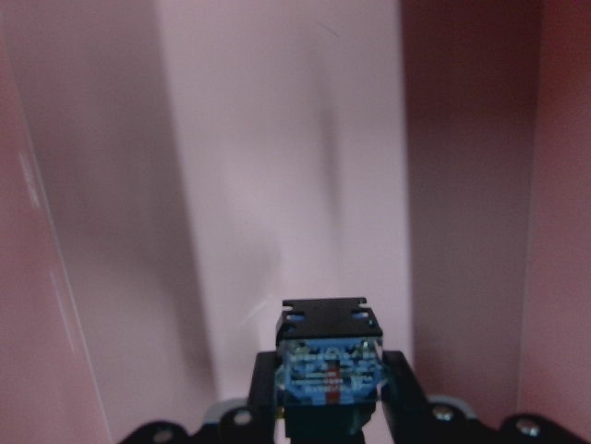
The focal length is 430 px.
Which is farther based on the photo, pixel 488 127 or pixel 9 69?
pixel 488 127

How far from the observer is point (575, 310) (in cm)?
18.4

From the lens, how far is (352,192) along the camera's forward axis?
192 millimetres

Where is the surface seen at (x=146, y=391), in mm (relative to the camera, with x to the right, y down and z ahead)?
(-73, 82, 208)

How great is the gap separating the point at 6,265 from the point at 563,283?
0.743ft

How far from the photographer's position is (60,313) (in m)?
0.19

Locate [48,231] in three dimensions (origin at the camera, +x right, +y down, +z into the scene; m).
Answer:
(-0.105, 0.003, 0.181)

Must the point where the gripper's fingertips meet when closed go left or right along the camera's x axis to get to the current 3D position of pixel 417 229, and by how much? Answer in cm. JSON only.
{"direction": "right", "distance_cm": 4.4}

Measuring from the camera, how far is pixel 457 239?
20.1 centimetres

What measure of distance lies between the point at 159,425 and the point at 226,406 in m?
0.10

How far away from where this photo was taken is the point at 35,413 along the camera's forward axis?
0.539 feet

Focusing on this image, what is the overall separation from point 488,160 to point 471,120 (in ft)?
0.07

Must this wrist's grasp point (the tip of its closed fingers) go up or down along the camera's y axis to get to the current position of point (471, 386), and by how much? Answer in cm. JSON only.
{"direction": "down", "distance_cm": 2.8}

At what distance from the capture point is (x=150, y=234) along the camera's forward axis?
0.19m

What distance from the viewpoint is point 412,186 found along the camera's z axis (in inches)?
7.59

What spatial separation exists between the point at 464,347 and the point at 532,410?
2.06 inches

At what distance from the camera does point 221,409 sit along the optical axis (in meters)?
0.20

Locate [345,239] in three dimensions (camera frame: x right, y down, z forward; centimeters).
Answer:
(2.3, 0.7, 19.7)

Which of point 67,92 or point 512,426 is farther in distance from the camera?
point 67,92

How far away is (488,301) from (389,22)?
0.14 m

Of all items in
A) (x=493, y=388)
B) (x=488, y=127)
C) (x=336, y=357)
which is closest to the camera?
(x=336, y=357)

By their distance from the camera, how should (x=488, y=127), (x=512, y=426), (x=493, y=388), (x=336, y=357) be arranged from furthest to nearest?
(x=493, y=388)
(x=488, y=127)
(x=336, y=357)
(x=512, y=426)

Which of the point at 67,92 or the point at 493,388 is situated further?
the point at 493,388

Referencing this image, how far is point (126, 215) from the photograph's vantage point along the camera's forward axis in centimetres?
18.5

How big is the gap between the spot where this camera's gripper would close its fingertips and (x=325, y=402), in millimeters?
26

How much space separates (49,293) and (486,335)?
20.6 cm

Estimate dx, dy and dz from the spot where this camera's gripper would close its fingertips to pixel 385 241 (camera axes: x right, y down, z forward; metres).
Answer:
(0.029, -0.049, 0.039)
